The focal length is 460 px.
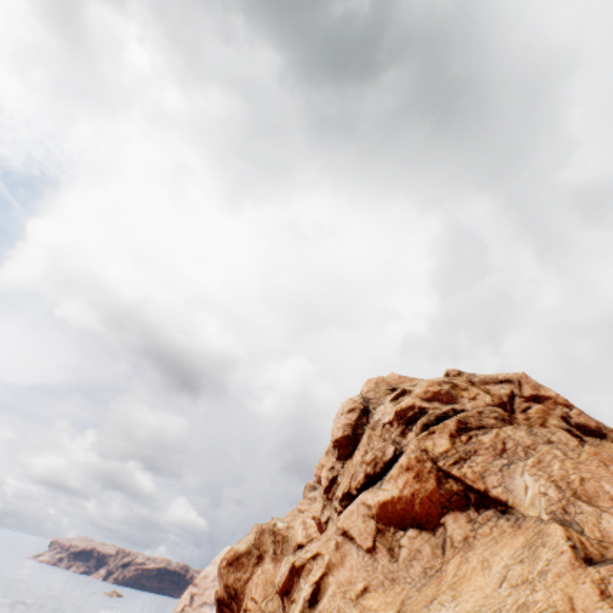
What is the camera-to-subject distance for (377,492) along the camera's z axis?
74.8 ft

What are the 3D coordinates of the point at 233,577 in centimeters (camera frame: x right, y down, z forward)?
(-610, 2314, 3614)

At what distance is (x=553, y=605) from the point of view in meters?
15.3

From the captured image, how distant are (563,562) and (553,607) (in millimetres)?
2199

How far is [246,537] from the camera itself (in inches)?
1480

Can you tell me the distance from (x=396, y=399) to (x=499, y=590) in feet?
40.5

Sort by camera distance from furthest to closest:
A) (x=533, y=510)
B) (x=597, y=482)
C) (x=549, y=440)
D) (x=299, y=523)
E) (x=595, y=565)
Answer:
(x=299, y=523), (x=549, y=440), (x=597, y=482), (x=533, y=510), (x=595, y=565)

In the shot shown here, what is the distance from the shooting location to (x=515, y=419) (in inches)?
1173

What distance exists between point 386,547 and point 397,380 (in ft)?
47.6

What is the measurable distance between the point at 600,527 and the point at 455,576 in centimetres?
669

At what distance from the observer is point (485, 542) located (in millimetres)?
19731

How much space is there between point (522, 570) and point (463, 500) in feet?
15.9

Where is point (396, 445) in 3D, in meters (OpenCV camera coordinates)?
(5.07, 8.09, 25.14)

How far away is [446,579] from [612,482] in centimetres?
996

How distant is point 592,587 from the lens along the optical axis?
16056 mm

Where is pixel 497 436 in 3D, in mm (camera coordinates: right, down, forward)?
(10342, 7297, 24222)

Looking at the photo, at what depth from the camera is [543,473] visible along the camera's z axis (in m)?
21.8

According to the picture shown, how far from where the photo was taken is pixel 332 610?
1837cm

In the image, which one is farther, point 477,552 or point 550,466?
point 550,466

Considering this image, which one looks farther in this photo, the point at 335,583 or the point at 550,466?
the point at 550,466

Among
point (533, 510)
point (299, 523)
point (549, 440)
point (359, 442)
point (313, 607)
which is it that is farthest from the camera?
point (299, 523)

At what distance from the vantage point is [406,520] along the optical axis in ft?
71.5
